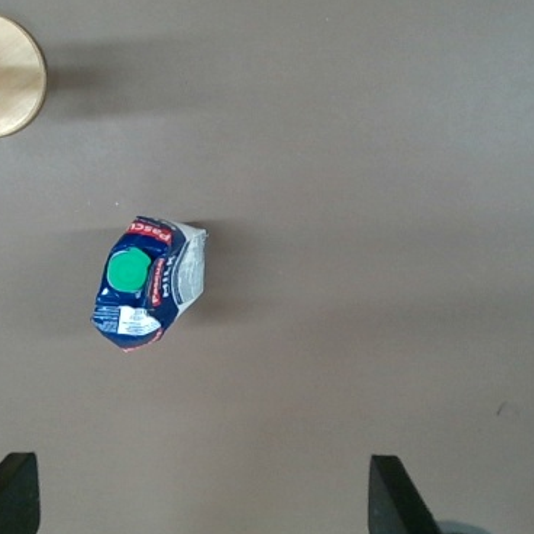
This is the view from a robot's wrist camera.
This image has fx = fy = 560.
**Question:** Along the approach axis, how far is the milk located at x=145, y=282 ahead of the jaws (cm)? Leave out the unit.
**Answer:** 27.9

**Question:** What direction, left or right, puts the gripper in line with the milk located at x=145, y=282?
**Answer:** left

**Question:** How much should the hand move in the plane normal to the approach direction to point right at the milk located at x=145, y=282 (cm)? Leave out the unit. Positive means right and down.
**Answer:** [-6.3, -3.3]

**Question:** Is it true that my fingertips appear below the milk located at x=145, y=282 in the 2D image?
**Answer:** yes

